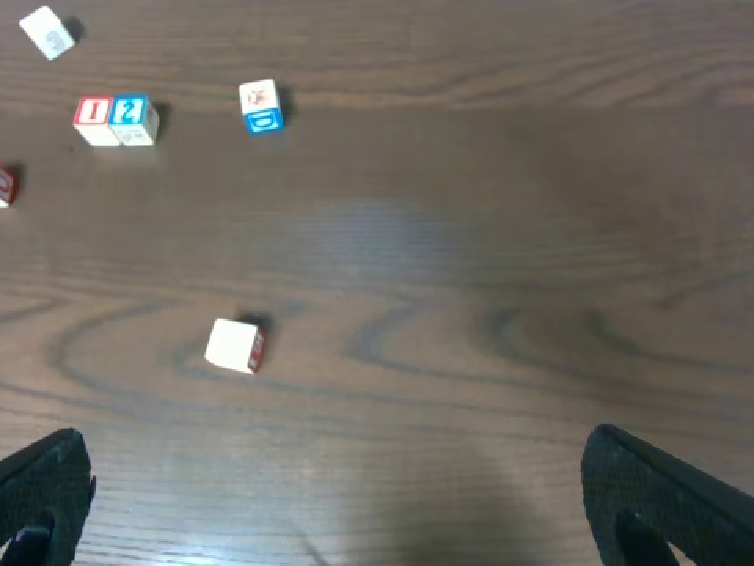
In the wrist view, the vertical jog that puts the tool tip in line with the red-edged block at (93,128) is 1.0 centimetres up.
In camera coordinates, the cube at (236,340) has a depth of 35.5 centimetres.
